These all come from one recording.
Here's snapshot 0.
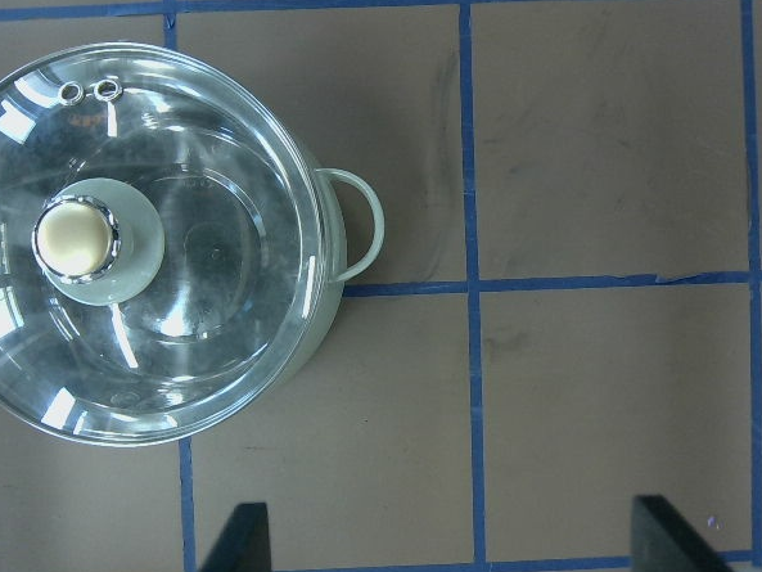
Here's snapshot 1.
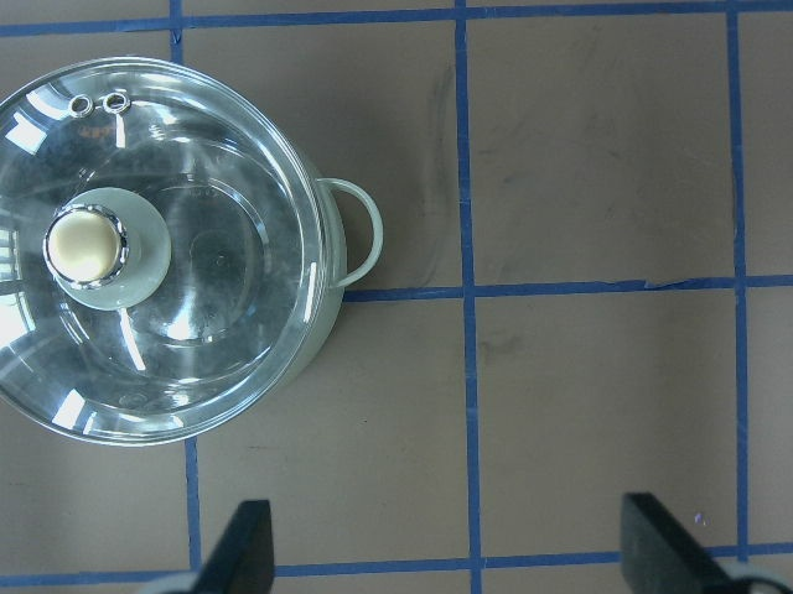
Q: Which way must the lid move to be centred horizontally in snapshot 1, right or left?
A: Right
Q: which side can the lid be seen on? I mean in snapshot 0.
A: Left
